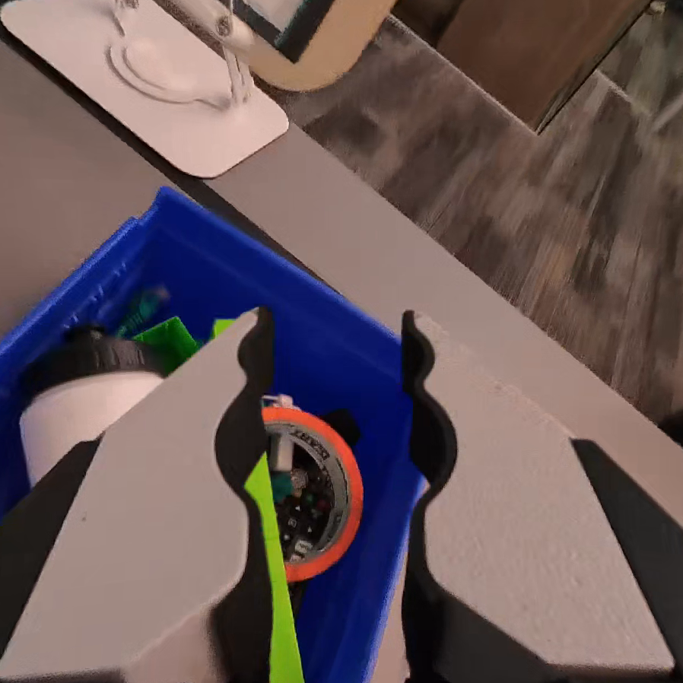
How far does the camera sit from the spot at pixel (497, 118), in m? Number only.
2.64

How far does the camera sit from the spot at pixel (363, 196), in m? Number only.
0.62

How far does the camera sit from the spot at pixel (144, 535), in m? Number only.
0.08

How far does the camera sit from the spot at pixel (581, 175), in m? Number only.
2.72

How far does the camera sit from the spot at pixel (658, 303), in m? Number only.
2.39

